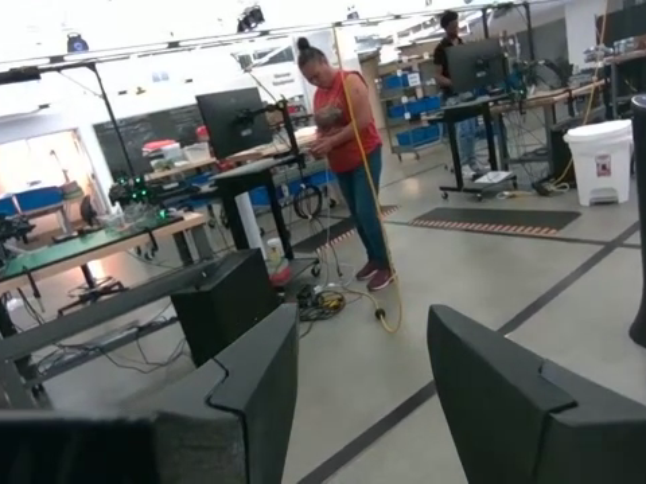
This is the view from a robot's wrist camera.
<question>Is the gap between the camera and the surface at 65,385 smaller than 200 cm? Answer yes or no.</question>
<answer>No.</answer>
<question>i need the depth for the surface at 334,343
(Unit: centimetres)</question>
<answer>241.6 cm.</answer>
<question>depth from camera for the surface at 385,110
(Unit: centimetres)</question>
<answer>596.7 cm.</answer>
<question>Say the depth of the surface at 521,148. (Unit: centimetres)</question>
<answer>463.2 cm.</answer>
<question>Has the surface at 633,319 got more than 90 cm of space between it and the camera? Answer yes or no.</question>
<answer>Yes.</answer>
